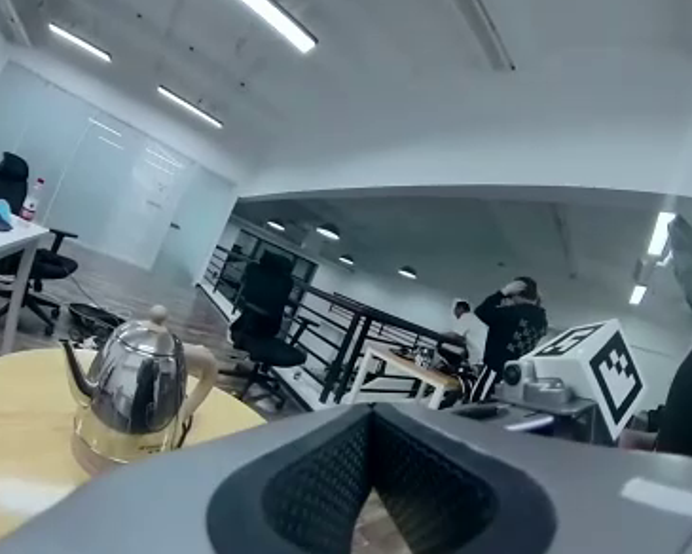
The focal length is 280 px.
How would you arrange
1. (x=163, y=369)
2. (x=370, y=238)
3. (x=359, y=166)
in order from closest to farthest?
1. (x=163, y=369)
2. (x=359, y=166)
3. (x=370, y=238)

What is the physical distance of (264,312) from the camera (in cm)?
203.8

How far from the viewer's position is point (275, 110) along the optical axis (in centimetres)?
483.8

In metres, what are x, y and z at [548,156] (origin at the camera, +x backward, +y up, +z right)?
(-1.690, 0.885, 1.466)

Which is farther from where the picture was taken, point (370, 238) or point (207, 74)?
point (370, 238)

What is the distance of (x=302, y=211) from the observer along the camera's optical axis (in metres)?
6.515

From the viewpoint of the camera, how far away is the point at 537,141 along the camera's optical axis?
5.837 ft

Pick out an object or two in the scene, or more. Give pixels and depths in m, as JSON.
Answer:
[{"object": "kettle", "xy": [137, 387], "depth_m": 0.323}]

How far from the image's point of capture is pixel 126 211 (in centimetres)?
471.7

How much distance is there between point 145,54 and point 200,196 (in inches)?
118.56

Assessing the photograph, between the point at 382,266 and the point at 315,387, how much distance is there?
15.240 ft

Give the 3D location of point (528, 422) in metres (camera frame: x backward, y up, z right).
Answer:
(-0.140, -0.088, 0.106)

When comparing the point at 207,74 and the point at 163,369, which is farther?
the point at 207,74

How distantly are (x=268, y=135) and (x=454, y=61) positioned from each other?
4600mm

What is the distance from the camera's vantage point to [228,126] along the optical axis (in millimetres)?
5600

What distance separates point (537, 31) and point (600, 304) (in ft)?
19.378

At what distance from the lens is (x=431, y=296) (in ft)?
22.262

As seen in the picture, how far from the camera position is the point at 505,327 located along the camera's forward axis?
1879mm
